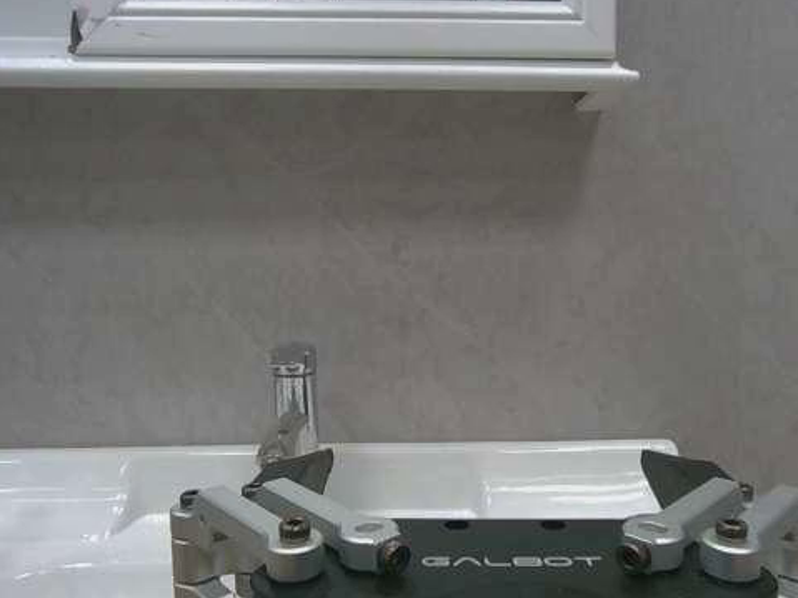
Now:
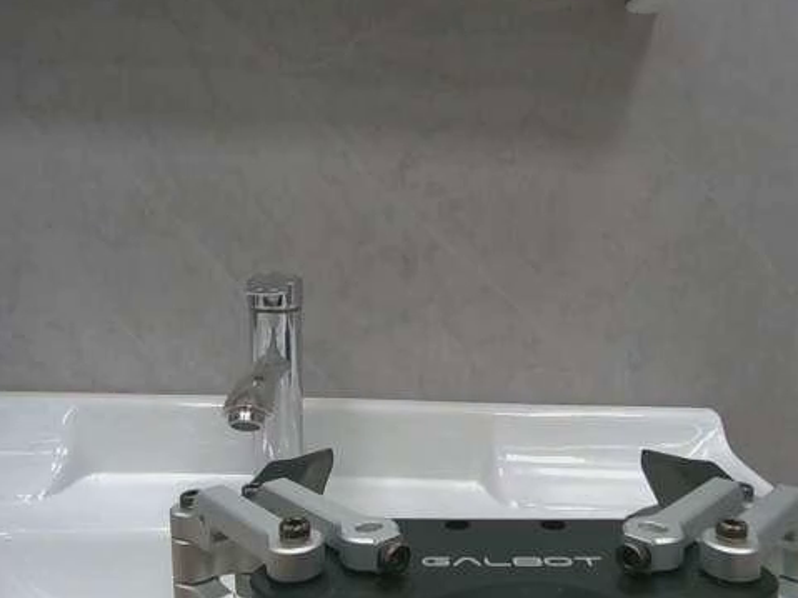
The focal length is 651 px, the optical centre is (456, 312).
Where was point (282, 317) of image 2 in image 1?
[300, 380]
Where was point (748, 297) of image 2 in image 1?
[696, 342]
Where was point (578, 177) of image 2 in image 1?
[543, 249]
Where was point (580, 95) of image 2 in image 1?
[540, 182]
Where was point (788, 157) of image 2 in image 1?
[722, 222]
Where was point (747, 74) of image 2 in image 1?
[681, 155]
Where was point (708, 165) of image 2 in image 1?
[653, 233]
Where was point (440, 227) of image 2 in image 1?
[429, 296]
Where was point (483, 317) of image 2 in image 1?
[469, 369]
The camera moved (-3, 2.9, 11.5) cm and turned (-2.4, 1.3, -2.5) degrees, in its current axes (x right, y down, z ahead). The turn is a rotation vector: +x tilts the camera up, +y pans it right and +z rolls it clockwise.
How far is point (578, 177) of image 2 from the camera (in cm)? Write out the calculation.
In image 1: (543, 249)
Lens distortion: small
Corrected for the turn = (543, 249) rotated by (2.4, -1.3, 2.5) degrees = (532, 225)
Disparity in y = 225 - 177 = 48 px
Pixels from centre = 225 - 312 = -87 px
Depth = (focal length * move down - pixels from centre * move ahead) / disparity = (651 * 2.9 - (-87) * 11.5) / 48 = (1887.9 - (-1000.5)) / 48 = 2888.4 / 48 = 60.2 cm
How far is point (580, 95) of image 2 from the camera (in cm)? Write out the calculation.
In image 1: (540, 182)
Lens distortion: small
Corrected for the turn = (540, 182) rotated by (2.4, -1.3, 2.5) degrees = (532, 157)
Disparity in y = 157 - 95 = 62 px
Pixels from centre = 157 - 312 = -155 px
Depth = (focal length * move down - pixels from centre * move ahead) / disparity = (651 * 2.9 - (-155) * 11.5) / 62 = (1887.9 - (-1782.5)) / 62 = 3670.4 / 62 = 59.2 cm
